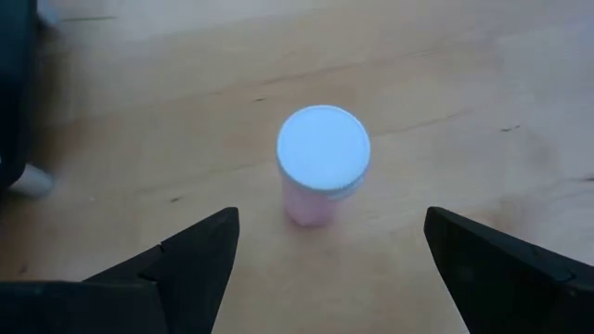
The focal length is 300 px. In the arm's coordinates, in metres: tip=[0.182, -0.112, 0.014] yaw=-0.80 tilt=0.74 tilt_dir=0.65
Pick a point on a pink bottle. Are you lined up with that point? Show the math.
Pink bottle: pixel (319, 167)
Where the gripper would land, going straight down: (327, 222)
Error right in the image ≈ -0.008 m
Error up in the image ≈ 0.009 m
Image right, in the arm's axes = (cos(yaw), sin(yaw)) = (cos(-0.80), sin(-0.80)) = (0.697, -0.717)
Image up, in the arm's axes = (-sin(yaw), cos(yaw)) = (0.717, 0.697)
Move = error right × image right + error up × image up = -0.008 × (0.697, -0.717) + 0.009 × (0.717, 0.697) = (0.001, 0.012) m
Goal = tip + move = (0.182, -0.112) + (0.001, 0.012) = (0.183, -0.100) m
Distance to move = √(0.001² + 0.012²) = 0.012 m
Lined up (within 0.02 m)? 0.012 < 0.02, so yes
